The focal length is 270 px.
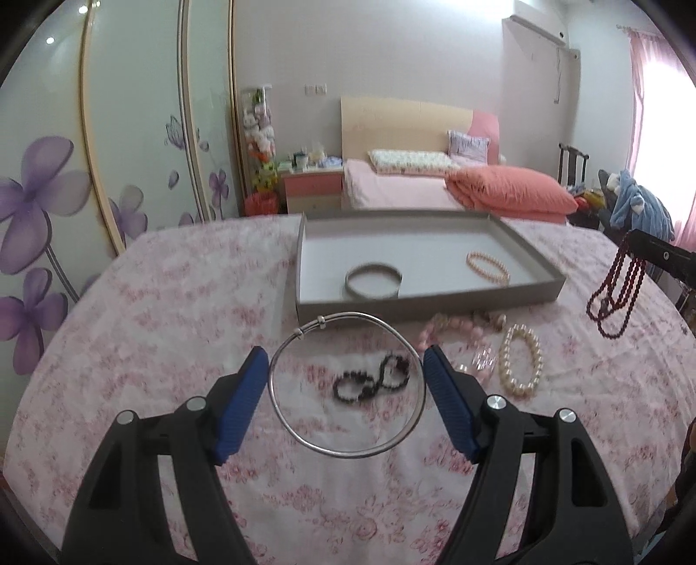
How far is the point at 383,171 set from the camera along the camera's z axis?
5.722 feet

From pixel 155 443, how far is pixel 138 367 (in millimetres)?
208

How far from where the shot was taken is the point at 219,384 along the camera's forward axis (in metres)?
0.08

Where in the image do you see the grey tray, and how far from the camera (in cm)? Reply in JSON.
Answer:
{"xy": [429, 300], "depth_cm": 23.7}

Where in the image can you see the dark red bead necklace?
(614, 291)

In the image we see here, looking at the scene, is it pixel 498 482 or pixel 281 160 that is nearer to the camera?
pixel 498 482

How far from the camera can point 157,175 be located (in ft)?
3.05

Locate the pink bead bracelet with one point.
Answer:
(487,267)

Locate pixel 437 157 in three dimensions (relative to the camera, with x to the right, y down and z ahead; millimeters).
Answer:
(722, -1007, 1881)

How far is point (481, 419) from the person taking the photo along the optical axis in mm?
67

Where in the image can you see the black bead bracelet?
(374, 383)

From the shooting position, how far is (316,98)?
1786 mm

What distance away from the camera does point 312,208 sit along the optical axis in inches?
79.50

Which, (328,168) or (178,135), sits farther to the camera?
(328,168)

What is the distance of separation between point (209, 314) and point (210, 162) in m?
1.63

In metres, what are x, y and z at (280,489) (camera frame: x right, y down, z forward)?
(-0.043, 0.133, 0.131)

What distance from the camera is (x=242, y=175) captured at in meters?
2.04

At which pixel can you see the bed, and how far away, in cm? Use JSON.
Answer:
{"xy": [144, 313], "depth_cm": 25.8}

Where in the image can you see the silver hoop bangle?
(346, 454)

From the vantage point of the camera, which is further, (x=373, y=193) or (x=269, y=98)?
(x=269, y=98)

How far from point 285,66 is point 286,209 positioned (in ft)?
4.12

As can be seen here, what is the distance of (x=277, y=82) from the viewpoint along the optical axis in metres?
1.67

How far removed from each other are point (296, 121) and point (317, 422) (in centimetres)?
227.4
